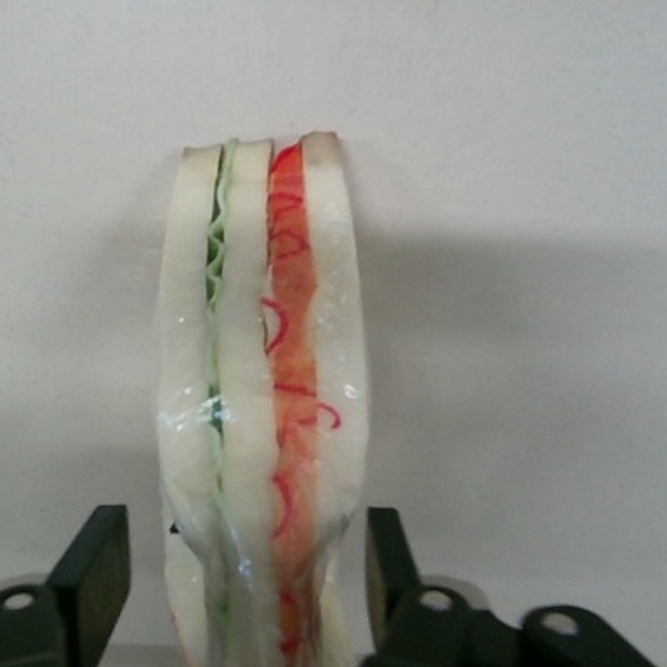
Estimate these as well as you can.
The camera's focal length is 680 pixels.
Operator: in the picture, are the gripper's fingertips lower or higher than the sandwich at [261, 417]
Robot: Lower
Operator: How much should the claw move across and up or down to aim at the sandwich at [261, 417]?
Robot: Right by 0.4 centimetres / up by 3.3 centimetres
